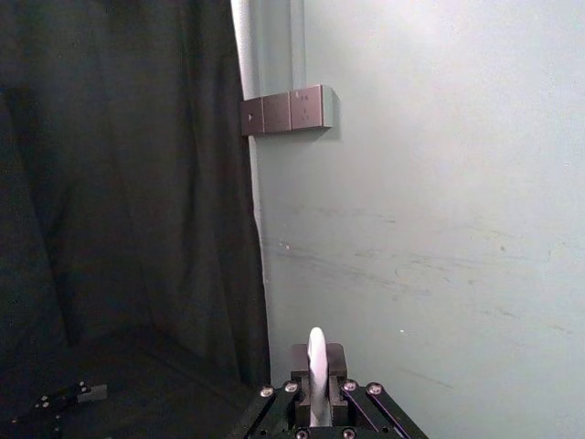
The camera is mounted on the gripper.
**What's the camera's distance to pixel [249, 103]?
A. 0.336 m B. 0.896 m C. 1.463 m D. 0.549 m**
B.

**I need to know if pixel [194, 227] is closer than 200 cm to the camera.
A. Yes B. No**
A.

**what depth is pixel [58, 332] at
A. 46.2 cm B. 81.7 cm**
B.

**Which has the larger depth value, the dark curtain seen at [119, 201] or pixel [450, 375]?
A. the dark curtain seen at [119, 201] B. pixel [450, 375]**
A.

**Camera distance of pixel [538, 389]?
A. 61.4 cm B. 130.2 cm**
A.

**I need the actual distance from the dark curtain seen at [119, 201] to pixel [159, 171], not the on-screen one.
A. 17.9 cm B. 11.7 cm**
B.

